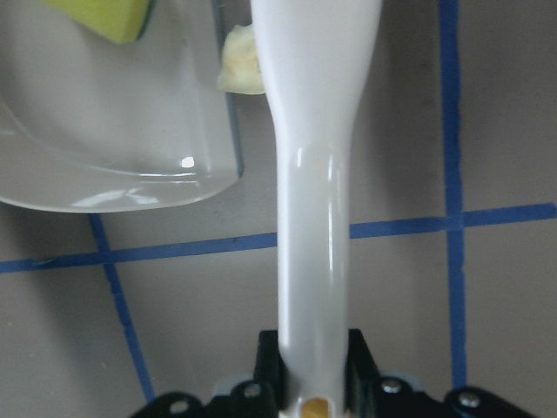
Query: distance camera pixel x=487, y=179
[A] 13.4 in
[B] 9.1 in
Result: [B]
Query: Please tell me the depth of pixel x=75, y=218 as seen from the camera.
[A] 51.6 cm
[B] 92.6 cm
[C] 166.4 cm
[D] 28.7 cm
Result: [D]
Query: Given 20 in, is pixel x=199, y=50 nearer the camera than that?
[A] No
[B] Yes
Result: [B]
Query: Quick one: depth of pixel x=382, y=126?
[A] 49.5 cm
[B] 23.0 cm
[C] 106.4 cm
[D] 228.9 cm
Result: [B]
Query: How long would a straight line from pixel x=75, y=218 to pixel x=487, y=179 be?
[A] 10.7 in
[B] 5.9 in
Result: [A]
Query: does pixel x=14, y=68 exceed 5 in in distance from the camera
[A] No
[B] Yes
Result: [B]
